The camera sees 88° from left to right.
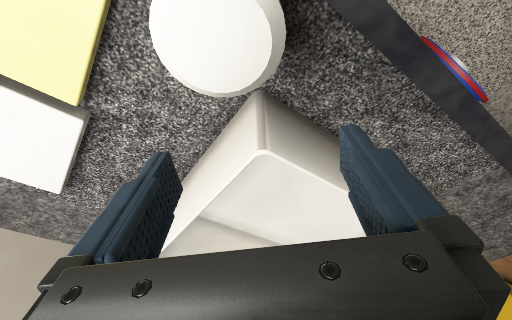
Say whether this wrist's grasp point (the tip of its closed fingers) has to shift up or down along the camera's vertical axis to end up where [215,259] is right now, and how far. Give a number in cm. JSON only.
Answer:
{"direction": "down", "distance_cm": 2.5}

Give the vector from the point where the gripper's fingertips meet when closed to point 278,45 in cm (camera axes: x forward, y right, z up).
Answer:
(2.4, 1.5, 7.6)

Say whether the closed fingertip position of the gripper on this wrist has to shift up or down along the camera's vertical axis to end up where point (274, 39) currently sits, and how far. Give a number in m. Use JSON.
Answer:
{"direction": "up", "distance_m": 0.078}

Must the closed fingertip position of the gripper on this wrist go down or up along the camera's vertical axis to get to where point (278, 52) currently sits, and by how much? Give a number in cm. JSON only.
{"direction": "up", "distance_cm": 7.3}

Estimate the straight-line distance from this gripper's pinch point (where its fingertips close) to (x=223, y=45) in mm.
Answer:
79

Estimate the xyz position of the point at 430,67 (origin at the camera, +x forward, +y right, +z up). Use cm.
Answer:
(36.2, 23.8, 12.6)

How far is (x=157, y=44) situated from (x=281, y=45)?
0.270 feet

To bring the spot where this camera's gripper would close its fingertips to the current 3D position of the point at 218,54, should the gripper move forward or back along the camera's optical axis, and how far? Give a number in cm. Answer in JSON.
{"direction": "forward", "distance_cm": 2.2}

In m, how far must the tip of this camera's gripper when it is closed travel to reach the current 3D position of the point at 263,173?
0.382

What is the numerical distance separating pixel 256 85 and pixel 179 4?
72 mm

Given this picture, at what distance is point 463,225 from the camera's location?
7.2cm

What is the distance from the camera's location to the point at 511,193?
0.614 meters

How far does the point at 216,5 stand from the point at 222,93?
5.9 centimetres

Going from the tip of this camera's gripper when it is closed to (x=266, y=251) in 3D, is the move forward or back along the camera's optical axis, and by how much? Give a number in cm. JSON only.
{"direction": "back", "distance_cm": 8.8}

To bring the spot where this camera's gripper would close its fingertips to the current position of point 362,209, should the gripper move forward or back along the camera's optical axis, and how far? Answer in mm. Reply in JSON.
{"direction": "back", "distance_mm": 36}

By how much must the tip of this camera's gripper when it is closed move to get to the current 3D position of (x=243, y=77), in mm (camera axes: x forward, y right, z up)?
(34, -9, 58)

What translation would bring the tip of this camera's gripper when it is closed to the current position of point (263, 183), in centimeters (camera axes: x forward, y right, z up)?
(40.3, 1.6, -4.9)

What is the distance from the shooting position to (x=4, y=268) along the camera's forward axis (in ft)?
5.664

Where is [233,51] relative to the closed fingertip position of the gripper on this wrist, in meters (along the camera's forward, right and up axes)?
(0.021, -0.015, 0.071)

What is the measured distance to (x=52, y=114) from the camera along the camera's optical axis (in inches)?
15.54
